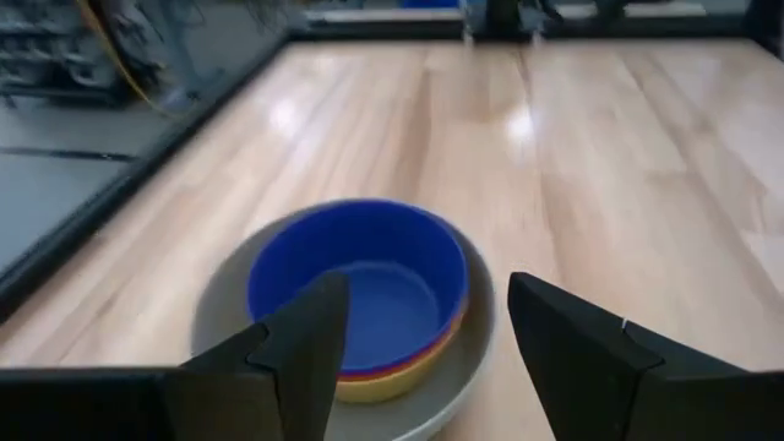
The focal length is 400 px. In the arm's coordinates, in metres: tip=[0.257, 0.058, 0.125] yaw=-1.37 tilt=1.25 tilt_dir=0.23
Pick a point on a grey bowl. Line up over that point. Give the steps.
Grey bowl: at (472, 366)
Spot straight below the gripper: (435, 416)
Error right in the image ~ 0.018 m
Error up in the image ~ 0.023 m
Image right, in the arm's axes = (cos(yaw), sin(yaw)) = (cos(-1.37), sin(-1.37)) = (0.199, -0.980)
Image up, in the arm's axes = (-sin(yaw), cos(yaw)) = (0.980, 0.199)
Move = error right * image right + error up * image up = 0.018 * (0.199, -0.980) + 0.023 * (0.980, 0.199) = (0.026, -0.013) m
Goal = tip + move = (0.257, 0.058) + (0.026, -0.013) = (0.283, 0.045) m
Length of the move = sqrt(0.026**2 + (-0.013)**2) = 0.029 m
Lined up before the move (within 0.02 m)? 0.029 >= 0.02, so no
